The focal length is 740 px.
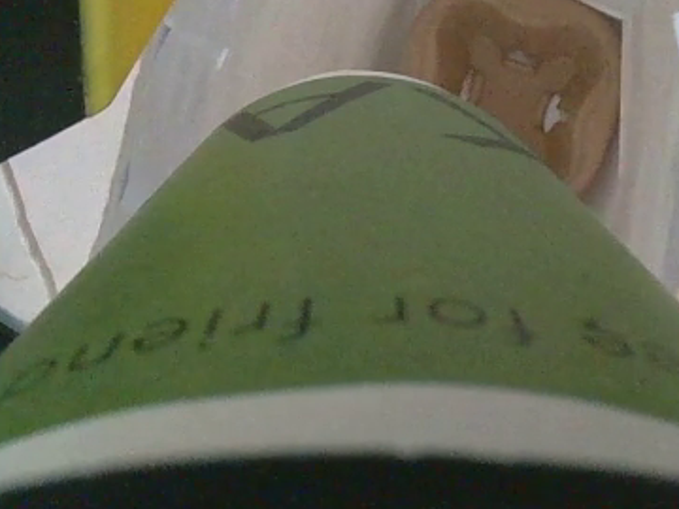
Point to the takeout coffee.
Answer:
(336, 306)

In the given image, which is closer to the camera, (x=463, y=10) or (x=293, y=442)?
(x=293, y=442)

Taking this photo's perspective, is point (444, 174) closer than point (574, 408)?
No

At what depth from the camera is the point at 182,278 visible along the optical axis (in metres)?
0.069

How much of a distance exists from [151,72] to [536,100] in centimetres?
22.1

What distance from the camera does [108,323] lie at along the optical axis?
0.217 feet

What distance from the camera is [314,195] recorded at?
8.0 centimetres

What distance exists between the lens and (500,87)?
0.356m

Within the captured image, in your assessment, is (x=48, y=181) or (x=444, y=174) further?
(x=48, y=181)

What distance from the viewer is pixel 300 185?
0.083m

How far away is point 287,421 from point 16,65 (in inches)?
3.77

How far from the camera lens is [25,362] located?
6.6cm

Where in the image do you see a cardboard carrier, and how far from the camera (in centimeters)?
[517, 80], 35.2 centimeters

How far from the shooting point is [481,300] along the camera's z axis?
0.062 meters

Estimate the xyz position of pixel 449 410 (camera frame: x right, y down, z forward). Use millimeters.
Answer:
(8, 10, 51)

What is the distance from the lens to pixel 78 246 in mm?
473

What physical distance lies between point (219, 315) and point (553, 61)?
31.7 centimetres

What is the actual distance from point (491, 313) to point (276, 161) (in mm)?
39

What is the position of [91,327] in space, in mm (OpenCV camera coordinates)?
(-22, 6, 67)
